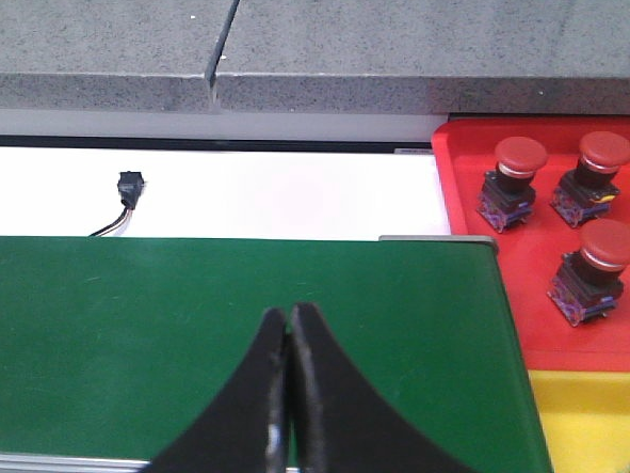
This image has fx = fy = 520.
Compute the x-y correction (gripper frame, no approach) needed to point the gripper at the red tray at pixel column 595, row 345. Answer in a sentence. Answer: In the gripper's frame, pointing the fingers straight at the red tray at pixel column 595, row 345 calls for a shift of 21.2 centimeters right and 15.1 centimeters down.
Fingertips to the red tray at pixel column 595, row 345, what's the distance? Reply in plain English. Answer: About 33.9 centimeters from the red tray at pixel column 595, row 345.
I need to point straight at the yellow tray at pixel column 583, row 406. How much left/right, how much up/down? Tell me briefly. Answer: 18.5 centimeters right and 16.7 centimeters down in the gripper frame.
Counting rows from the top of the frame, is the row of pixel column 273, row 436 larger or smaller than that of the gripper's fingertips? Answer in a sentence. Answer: The row number is larger for pixel column 273, row 436.
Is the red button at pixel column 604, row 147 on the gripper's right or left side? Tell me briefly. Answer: Right.
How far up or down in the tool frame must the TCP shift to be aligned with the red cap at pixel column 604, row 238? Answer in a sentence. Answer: The TCP, moving up or down in gripper coordinates to center on the red cap at pixel column 604, row 238, needs to go 7.0 centimeters down.
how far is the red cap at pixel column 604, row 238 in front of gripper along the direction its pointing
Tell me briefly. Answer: Estimated 21.6 centimeters.
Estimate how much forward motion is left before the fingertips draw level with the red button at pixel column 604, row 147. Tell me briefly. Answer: 29.4 centimeters ahead.
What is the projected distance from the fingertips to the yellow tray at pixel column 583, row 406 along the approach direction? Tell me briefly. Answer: Approximately 17.4 centimeters.
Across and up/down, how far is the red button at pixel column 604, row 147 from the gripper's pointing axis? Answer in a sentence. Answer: The sideways and vertical offset from the gripper's axis to the red button at pixel column 604, row 147 is 23.6 centimeters right and 2.9 centimeters down.
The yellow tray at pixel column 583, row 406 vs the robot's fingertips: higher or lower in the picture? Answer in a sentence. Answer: The yellow tray at pixel column 583, row 406 is lower in the picture.
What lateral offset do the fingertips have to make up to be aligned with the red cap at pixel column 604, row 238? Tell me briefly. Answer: Just about 20.1 centimeters right.
